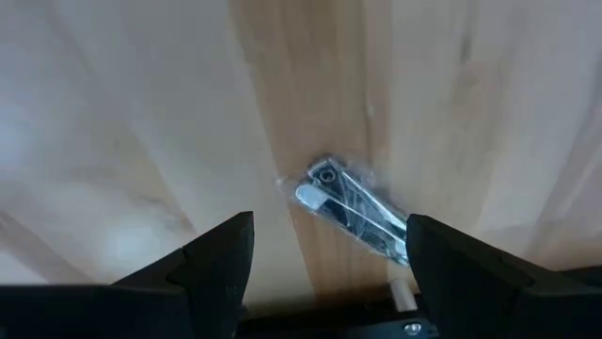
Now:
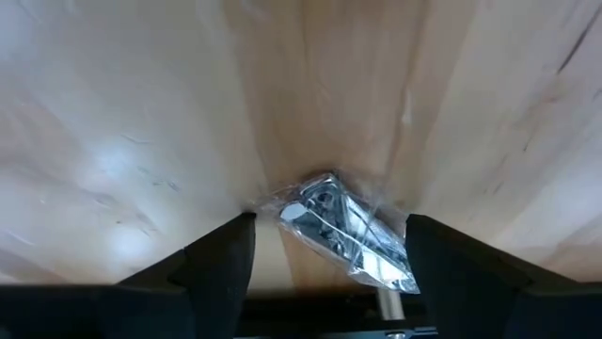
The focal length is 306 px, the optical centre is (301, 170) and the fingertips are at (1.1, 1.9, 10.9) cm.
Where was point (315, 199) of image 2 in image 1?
[320, 178]
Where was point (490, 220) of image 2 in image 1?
[465, 200]
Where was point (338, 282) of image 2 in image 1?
[353, 281]
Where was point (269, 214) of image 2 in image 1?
[285, 195]
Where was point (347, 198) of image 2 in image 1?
[345, 176]
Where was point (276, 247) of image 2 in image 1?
[292, 241]
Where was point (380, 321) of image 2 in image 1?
[396, 313]
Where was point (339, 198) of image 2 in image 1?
[338, 176]
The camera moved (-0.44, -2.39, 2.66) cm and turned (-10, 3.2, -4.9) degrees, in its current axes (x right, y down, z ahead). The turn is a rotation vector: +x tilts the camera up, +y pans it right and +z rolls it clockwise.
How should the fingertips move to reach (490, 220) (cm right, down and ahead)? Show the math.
Same point in image 1: (465, 200)
Lens distortion: small
Corrected for the turn = (465, 200) rotated by (10, -3.2, 4.9) degrees = (442, 159)
Disparity in y = 159 - 220 = -61 px
Pixels from centre = 159 - 170 = -11 px
Depth = (focal length * move down - pixels from centre * move ahead) / disparity = (306 * (-2.39) - (-11) * 2.66) / (-61) = (-731.34 - (-29.26)) / (-61) = -702.08 / (-61) = 11.5 cm
Right of the camera = (x - centre x) * depth / focal length = (490 - 301) * 11.5 / 306 = 7.1 cm
Down from the camera = (y - centre y) * depth / focal length = (220 - 170) * 11.5 / 306 = 1.9 cm
Offset = (right, down, depth) - fingertips = (7.1, 1.9, 11.5) - (1.1, 1.9, 10.9) = (6.0, 0.0, 0.6) cm
Would the fingertips close on that exact spot? no
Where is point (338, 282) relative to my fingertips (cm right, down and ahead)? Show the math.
Same point in image 1: (353, 281)
Lens distortion: small
Corrected for the turn = (353, 281) rotated by (10, -3.2, 4.9) degrees = (327, 226)
Disparity in y = 226 - 282 = -56 px
Pixels from centre = 226 - 170 = 56 px
Depth = (focal length * move down - pixels from centre * move ahead) / disparity = (306 * (-2.39) - 56 * 2.66) / (-56) = (-731.34 - 148.96) / (-56) = -880.3 / (-56) = 15.7 cm
Right of the camera = (x - centre x) * depth / focal length = (338 - 301) * 15.7 / 306 = 1.9 cm
Down from the camera = (y - centre y) * depth / focal length = (282 - 170) * 15.7 / 306 = 5.7 cm
Offset = (right, down, depth) - fingertips = (1.9, 5.7, 15.7) - (1.1, 1.9, 10.9) = (0.8, 3.8, 4.8) cm
Would the fingertips close on that exact spot? no
